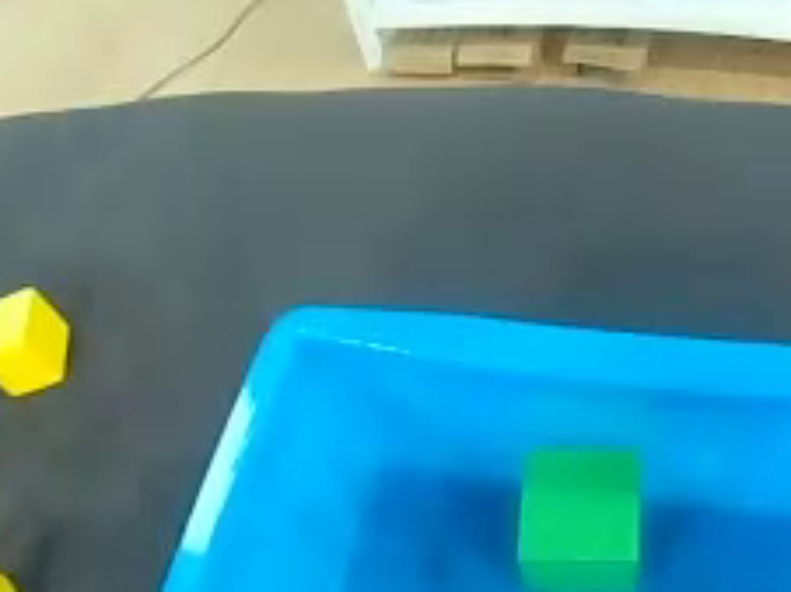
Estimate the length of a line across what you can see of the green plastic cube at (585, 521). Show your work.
Physical size ≈ 3.0 cm
Endpoints: (519, 521), (642, 521)
Size in pixels = 642 − 519 = 123 px
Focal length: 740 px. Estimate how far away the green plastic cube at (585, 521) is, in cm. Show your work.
Depth = focal length × physical size / size in pixels = 740 × 3.0 / 123 = 18.0 cm
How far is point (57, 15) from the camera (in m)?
2.26
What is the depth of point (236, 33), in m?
1.81
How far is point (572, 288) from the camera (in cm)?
25.7
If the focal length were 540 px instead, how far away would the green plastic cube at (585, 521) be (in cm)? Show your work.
Depth = focal length × physical size / size in pixels = 540 × 3.0 / 123 = 13.2 cm
